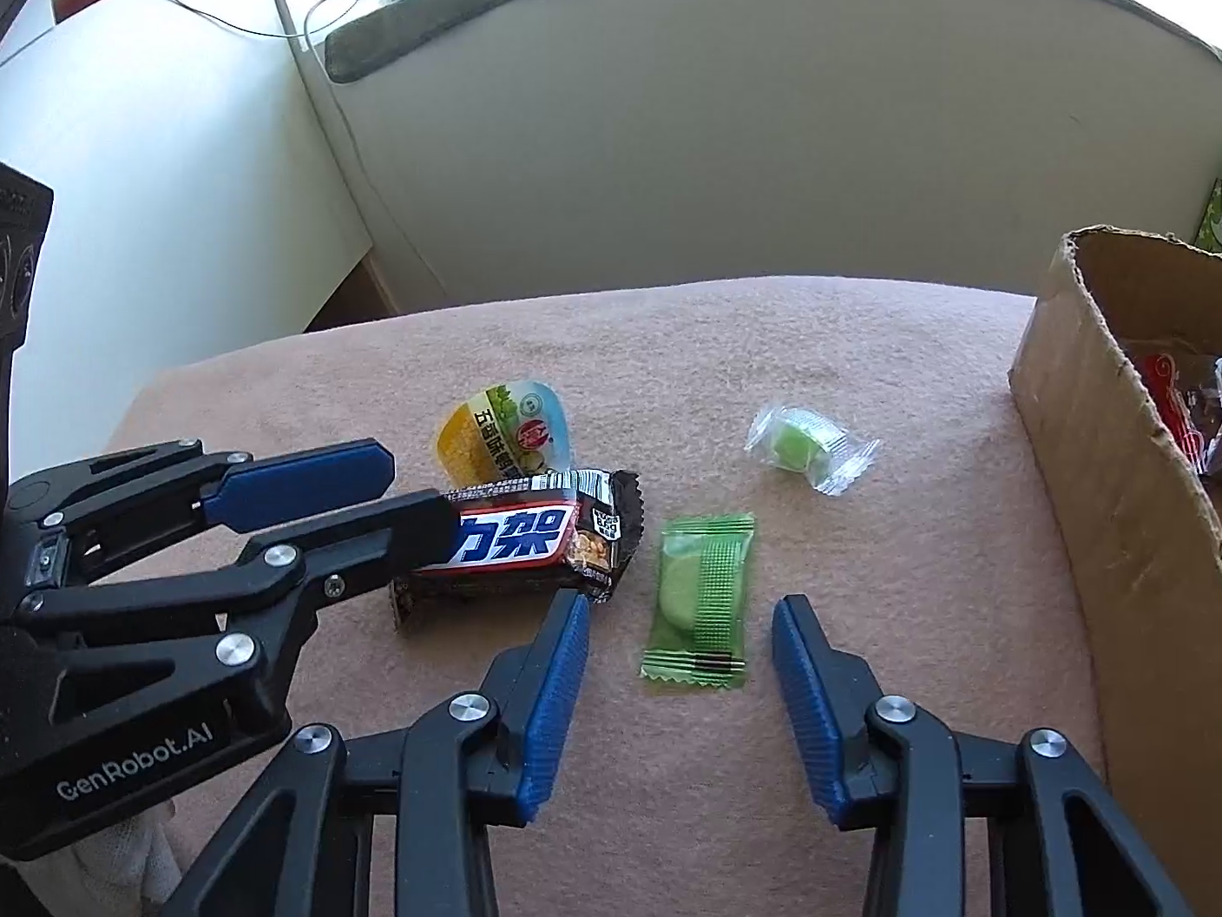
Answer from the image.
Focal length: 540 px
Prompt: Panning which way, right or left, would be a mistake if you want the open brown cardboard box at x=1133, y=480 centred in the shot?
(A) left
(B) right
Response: (A) left

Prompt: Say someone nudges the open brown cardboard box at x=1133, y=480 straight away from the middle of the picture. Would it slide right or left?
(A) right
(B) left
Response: (A) right

